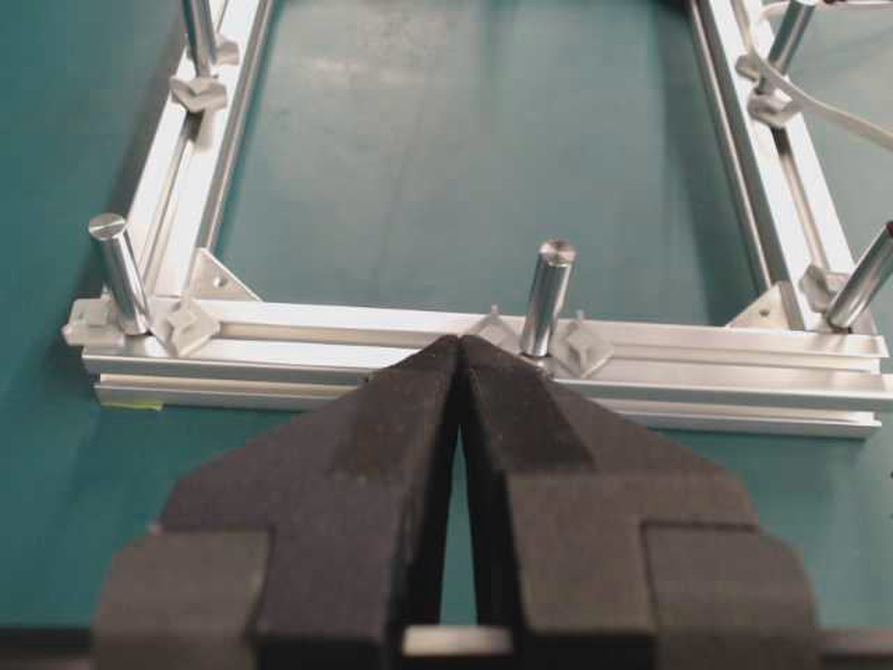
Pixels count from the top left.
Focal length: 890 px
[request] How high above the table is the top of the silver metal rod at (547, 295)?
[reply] 7.9 centimetres
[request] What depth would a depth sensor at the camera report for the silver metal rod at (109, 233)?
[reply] 28.2 centimetres
